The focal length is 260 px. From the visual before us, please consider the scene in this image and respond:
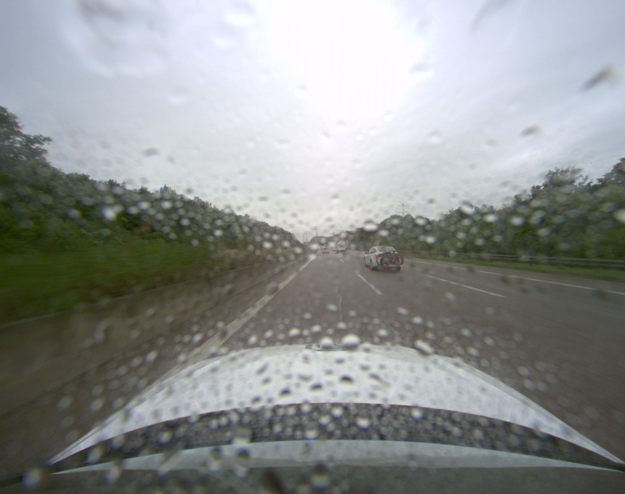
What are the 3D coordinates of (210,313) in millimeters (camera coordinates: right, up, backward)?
(-2417, -1550, -6285)

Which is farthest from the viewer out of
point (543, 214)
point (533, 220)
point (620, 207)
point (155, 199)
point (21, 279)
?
point (155, 199)

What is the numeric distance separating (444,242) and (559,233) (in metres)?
24.2

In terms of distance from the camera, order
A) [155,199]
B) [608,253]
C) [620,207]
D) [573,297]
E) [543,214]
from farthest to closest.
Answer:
[155,199] > [543,214] > [620,207] > [608,253] > [573,297]

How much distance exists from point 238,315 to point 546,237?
80.2 feet

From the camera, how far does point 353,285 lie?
34.6ft

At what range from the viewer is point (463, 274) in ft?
44.6

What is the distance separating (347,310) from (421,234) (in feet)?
176

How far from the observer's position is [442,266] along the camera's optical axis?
20039 millimetres

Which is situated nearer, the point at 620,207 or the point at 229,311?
the point at 229,311

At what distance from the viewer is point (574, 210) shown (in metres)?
18.2

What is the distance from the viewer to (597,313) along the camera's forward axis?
5613 millimetres

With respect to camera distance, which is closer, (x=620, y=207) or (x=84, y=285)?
(x=84, y=285)

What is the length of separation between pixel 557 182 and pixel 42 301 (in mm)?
86039

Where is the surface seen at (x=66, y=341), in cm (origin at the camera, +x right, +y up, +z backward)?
(-292, -111, -323)

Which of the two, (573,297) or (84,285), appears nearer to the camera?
(84,285)

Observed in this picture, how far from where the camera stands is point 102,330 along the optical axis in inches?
147

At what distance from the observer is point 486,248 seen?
1055 inches

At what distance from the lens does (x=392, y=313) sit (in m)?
5.87

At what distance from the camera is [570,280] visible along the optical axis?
1056 centimetres

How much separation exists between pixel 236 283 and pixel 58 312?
5717 millimetres

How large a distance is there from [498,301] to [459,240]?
2838cm

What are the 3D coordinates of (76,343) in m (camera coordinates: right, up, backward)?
(-2.92, -1.18, -3.36)
